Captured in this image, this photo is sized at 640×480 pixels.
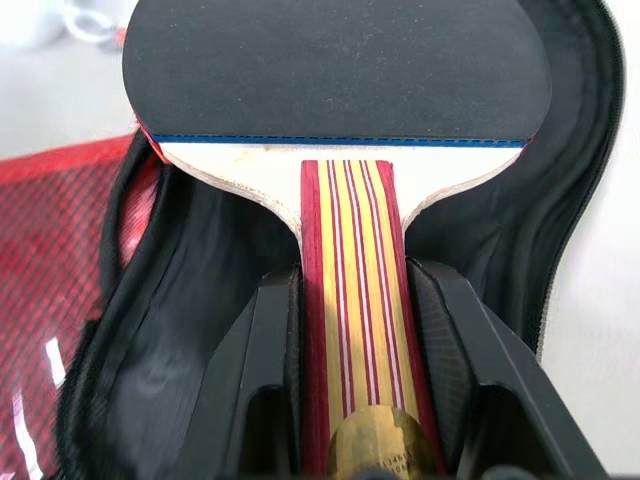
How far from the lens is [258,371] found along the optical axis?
60 millimetres

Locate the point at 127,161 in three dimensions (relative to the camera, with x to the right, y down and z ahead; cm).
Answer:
(-7.7, -3.2, 16.2)

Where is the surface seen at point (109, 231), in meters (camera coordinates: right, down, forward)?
(-0.079, -0.003, 0.151)

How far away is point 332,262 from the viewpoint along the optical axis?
8.7 cm

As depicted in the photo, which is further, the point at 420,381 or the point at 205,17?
the point at 205,17

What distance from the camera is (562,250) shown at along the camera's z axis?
0.15 metres

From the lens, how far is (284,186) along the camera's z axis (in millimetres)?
107

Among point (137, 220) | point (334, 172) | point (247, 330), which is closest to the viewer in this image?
point (247, 330)

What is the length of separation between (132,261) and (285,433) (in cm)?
10.4

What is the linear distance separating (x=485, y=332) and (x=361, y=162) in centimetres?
5.7

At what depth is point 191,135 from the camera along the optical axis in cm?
11.2

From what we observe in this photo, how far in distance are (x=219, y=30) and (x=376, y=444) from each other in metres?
0.12

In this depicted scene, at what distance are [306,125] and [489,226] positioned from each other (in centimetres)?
8.3

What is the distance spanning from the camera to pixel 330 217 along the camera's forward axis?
0.09 metres

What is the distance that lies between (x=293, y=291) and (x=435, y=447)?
1.48 inches

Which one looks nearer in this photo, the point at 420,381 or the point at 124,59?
the point at 420,381

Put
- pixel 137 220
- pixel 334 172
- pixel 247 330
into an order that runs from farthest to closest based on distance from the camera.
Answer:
pixel 137 220 → pixel 334 172 → pixel 247 330

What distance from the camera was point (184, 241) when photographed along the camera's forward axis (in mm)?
147

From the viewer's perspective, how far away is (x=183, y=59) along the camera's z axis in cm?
11.9

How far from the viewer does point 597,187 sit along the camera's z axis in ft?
0.56

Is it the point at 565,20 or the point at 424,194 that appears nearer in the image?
the point at 424,194

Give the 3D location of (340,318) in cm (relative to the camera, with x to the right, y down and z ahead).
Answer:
(0.5, 1.6, 8.0)
